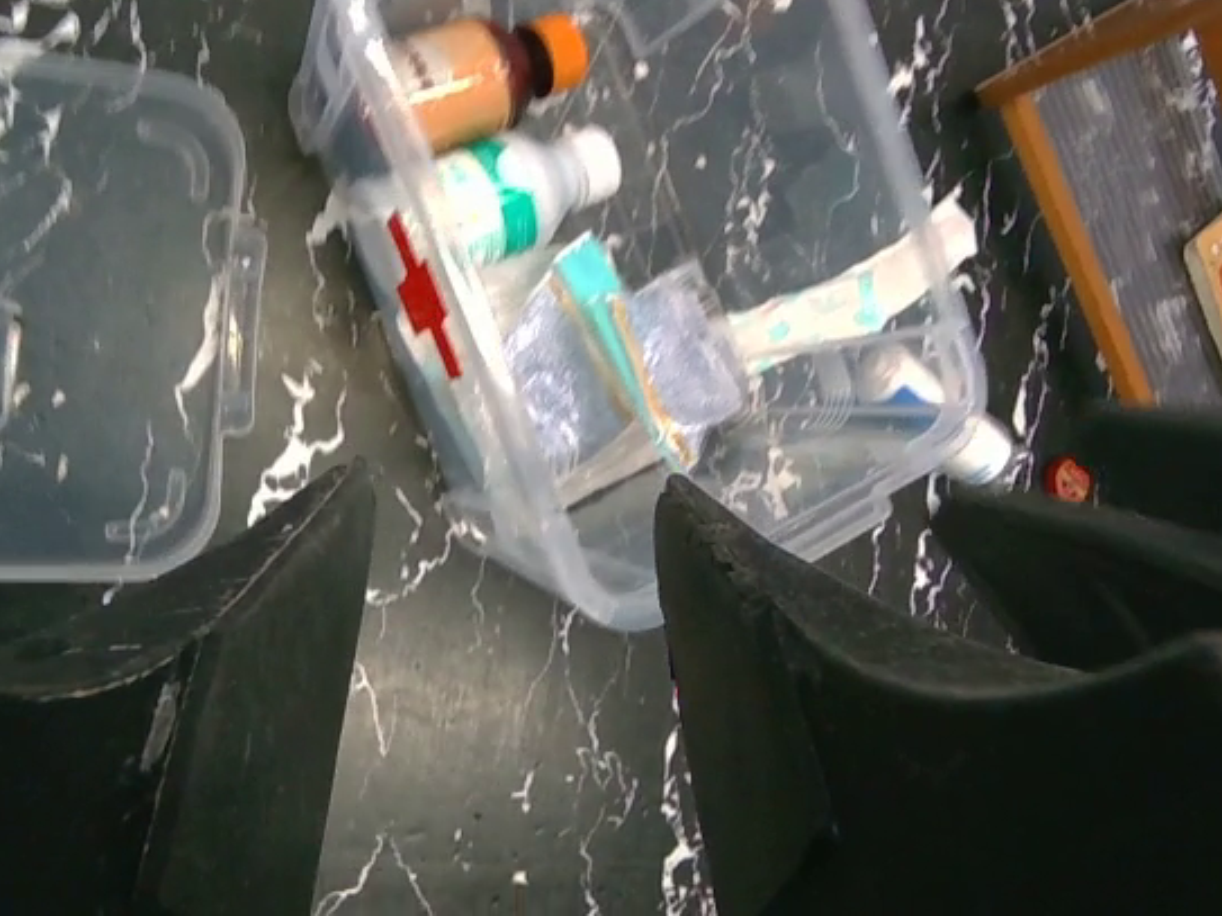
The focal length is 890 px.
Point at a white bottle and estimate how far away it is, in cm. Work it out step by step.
Pixel: (514, 185)
Edge pixels: (506, 133), (545, 241)
Span in pixels = sqrt((545 - 506)^2 + (241 - 133)^2) = 115 px
Physical span ≈ 4.2 cm
Depth = focal length * physical span / span in pixels = 890 * 4.2 / 115 = 32.5 cm
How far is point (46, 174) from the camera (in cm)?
30.4
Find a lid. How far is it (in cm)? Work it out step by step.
Pixel: (37, 253)
Edge pixels: (39, 52), (39, 577)
Span in pixels = 577 - 52 = 525 px
Physical span ≈ 18.1 cm
Depth = focal length * physical span / span in pixels = 890 * 18.1 / 525 = 30.7 cm
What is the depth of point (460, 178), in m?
0.313
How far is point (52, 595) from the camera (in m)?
0.300
